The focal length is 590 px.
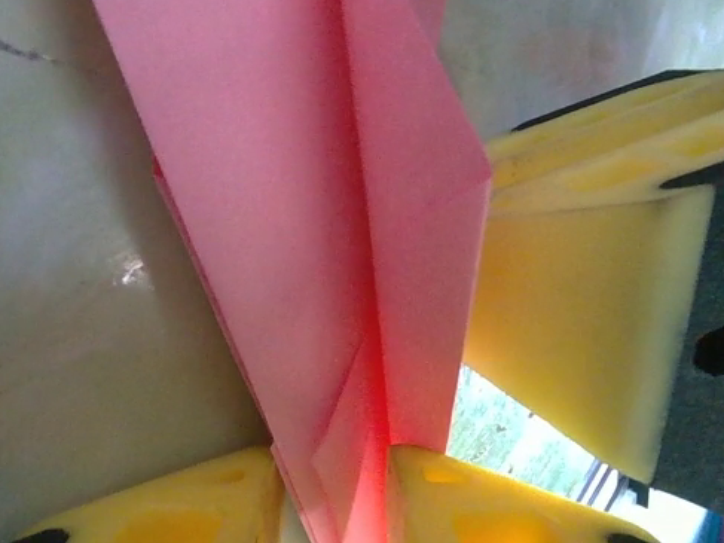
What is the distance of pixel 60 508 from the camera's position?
69 millimetres

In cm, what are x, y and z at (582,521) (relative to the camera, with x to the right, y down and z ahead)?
(2.5, 2.8, 6.9)

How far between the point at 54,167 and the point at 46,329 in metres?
0.02

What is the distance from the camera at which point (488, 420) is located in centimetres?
16.0

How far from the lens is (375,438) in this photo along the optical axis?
0.351 feet

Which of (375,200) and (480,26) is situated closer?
(375,200)

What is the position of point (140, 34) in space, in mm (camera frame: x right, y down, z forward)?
(-24, -26, 61)

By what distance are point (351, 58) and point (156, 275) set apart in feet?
0.13

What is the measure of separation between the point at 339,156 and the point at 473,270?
0.084ft

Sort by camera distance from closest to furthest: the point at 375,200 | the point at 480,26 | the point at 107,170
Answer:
the point at 107,170, the point at 375,200, the point at 480,26

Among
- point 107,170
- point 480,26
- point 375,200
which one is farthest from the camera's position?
point 480,26

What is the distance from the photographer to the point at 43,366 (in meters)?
0.06

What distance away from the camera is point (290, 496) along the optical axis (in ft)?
0.33

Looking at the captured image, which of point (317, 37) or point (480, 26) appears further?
point (480, 26)

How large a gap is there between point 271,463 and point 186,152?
4.4cm

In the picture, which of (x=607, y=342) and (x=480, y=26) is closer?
(x=607, y=342)

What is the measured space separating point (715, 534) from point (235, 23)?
2.421 feet

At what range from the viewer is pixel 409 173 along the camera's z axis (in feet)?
0.26

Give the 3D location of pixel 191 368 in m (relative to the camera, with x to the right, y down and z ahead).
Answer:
(-0.024, 0.013, 0.079)

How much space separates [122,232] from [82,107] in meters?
0.01

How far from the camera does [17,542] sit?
0.06 metres

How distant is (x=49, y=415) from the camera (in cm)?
6.5

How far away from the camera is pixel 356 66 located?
0.265ft
